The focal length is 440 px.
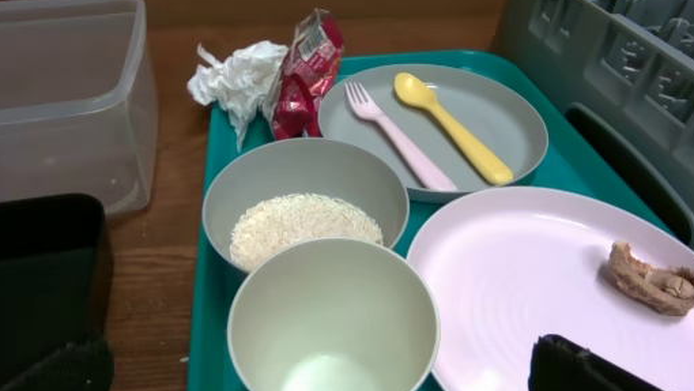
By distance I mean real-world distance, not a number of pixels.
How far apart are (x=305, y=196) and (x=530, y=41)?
0.284m

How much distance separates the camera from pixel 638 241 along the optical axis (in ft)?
0.948

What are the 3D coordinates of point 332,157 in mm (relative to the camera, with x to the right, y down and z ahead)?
(-10, -26, 306)

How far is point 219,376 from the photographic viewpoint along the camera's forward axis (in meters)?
0.226

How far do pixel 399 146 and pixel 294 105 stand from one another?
0.299 ft

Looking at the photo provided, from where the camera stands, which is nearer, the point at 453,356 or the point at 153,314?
the point at 453,356

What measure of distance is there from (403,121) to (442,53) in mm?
123

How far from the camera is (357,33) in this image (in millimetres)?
551

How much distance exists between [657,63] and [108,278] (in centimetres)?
38.5

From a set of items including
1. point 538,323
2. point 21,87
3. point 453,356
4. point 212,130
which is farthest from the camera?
point 21,87

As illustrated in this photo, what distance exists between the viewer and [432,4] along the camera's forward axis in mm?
590

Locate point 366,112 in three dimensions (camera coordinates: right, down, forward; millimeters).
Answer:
(17, -74, 398)

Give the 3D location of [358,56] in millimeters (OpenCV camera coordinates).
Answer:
(12, -159, 507)

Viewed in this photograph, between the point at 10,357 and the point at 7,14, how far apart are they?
0.970ft

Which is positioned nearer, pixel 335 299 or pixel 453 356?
pixel 335 299

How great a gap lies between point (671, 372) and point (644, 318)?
3.2 centimetres

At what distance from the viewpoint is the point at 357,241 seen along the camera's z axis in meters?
0.184

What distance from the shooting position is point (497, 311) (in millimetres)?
260

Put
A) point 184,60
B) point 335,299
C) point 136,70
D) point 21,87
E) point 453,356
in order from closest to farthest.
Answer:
point 335,299 → point 453,356 → point 136,70 → point 21,87 → point 184,60

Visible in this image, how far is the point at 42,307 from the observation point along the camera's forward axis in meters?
0.253

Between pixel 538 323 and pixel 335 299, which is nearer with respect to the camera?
pixel 335 299

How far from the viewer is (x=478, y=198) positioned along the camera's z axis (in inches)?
12.01

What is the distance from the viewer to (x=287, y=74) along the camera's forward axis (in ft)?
1.169
